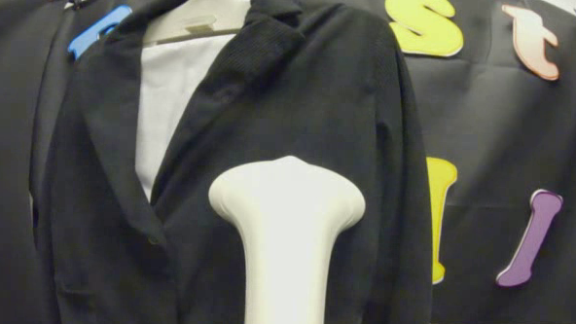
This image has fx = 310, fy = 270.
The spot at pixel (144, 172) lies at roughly 28.3 cm from the camera.
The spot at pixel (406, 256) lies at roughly 24.6 cm from the camera.
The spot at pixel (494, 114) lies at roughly 61.7 cm from the camera.
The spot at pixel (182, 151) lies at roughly 26.2 cm from the camera.
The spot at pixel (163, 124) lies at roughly 28.8 cm from the camera.
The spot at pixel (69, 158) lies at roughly 29.3 cm from the camera.
